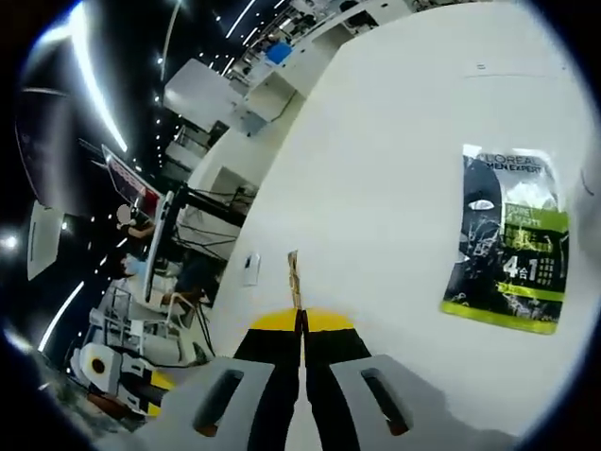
### What distance is the point at (139, 149) from the camera at (meters)? Roughly is fine. Digits only.
3.7

### Distance, the point at (445, 195) to the point at (139, 149) (meters)? Roughly is fine. Digits only.
6.0

### Please tell me whether the point at (142, 155) or the point at (306, 282) is farther from the camera.
point at (142, 155)

### From the viewpoint of this shot, is the point at (445, 195) under 0.3 m away?
Yes.

### Find the difference in distance from the camera, the point at (311, 76) versus the point at (325, 195). Measure in meters. Roughly is fine. Digits only.
1.9

### From where this photo was taken, how far away is the point at (212, 112) (meters)? Roughly is fine. Digits only.
3.6

